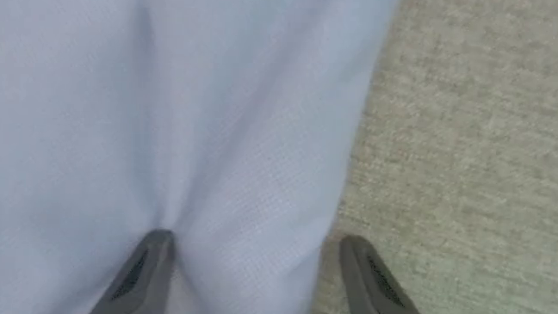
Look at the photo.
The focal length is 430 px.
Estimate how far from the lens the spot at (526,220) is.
From where the picture was taken, the spot at (526,220) is about 3.9 in away.
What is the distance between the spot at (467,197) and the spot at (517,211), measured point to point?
The real-world distance between the spot at (467,197) and the spot at (517,211) is approximately 0.4 in.
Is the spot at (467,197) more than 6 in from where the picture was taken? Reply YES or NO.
NO
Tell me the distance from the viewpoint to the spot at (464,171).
The distance from the camera to the spot at (464,171) comes out to 3.9 in.
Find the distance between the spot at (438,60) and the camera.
The estimated depth of the spot at (438,60) from the camera is 4.1 in.
